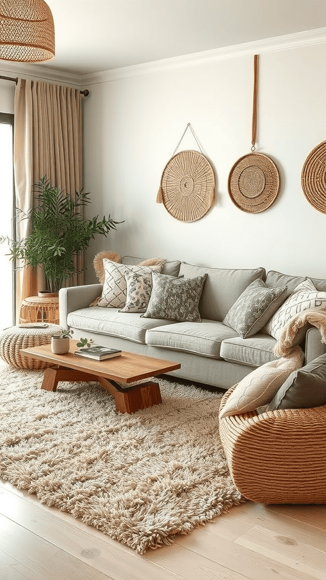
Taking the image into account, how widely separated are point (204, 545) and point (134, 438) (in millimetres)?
1043

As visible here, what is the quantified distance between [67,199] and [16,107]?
1.03 metres

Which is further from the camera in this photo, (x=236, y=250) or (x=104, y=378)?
(x=236, y=250)

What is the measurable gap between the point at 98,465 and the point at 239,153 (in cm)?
314

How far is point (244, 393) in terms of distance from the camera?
2.71m

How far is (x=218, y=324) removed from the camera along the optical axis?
4.51 metres

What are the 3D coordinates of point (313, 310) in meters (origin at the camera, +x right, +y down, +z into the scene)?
(0.85, 0.11, 3.25)

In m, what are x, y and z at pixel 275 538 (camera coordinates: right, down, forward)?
(0.45, 0.99, 2.29)

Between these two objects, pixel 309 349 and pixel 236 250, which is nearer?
pixel 309 349

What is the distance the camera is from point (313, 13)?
400 centimetres

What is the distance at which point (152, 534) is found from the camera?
2.26 meters

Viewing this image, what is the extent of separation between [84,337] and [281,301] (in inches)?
70.4

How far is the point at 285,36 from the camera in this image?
4.53 m

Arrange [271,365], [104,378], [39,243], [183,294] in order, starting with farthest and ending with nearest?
1. [39,243]
2. [183,294]
3. [104,378]
4. [271,365]

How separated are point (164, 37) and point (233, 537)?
389 centimetres

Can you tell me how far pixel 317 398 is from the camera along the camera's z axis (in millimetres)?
2551

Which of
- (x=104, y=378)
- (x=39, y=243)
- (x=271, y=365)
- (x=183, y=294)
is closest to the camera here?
(x=271, y=365)

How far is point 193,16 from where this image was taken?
13.6 feet

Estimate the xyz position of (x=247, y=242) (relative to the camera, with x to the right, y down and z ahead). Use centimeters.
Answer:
(74, -42, 505)

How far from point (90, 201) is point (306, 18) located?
122 inches

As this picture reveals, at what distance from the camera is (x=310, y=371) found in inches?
102

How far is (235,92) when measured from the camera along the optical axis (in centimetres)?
498

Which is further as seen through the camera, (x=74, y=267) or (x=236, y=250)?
(x=74, y=267)
